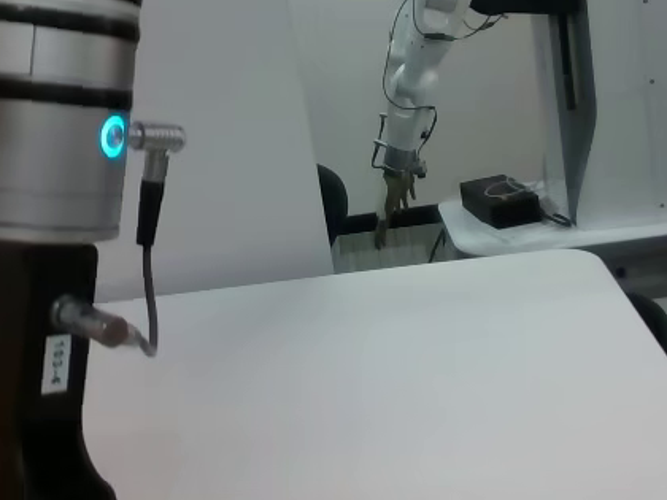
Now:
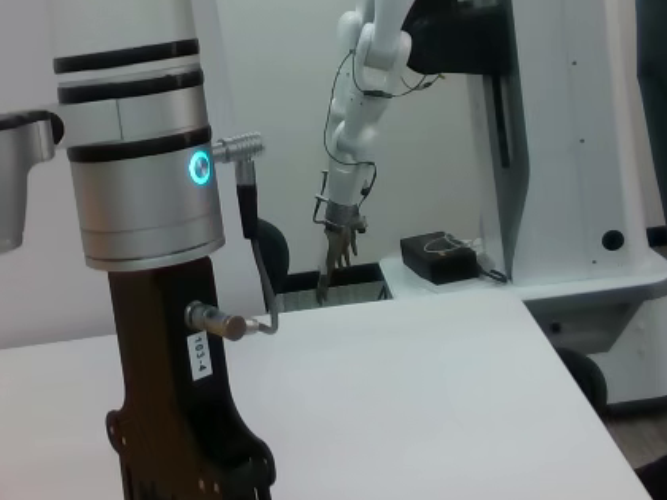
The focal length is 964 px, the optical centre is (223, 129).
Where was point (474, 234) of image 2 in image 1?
[537, 177]
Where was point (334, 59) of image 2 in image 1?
[394, 1]
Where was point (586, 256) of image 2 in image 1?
[654, 200]
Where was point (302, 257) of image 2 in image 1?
[360, 201]
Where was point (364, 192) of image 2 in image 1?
[424, 137]
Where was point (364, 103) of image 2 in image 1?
[425, 47]
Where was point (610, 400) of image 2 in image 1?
out of view
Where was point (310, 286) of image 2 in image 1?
[370, 228]
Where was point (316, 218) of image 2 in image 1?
[375, 162]
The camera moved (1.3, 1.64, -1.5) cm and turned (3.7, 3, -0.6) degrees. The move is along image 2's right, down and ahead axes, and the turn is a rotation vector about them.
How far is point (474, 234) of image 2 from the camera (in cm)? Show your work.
Match in image 1: (537, 177)
Lens distortion: small
Without the rotation = (537, 177) rotated by (-3.7, -3, 0.6) degrees = (483, 241)
Parallax in x = 483 − 474 = 9 px, too small to triangulate
Depth ≈ 270.5 cm
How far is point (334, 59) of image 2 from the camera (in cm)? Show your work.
Match in image 1: (394, 1)
Lens distortion: small
Without the rotation = (394, 1) rotated by (-3.7, -3, 0.6) degrees = (342, 66)
Parallax in x = 342 − 334 = 8 px, too small to triangulate
Depth ≈ 255.3 cm
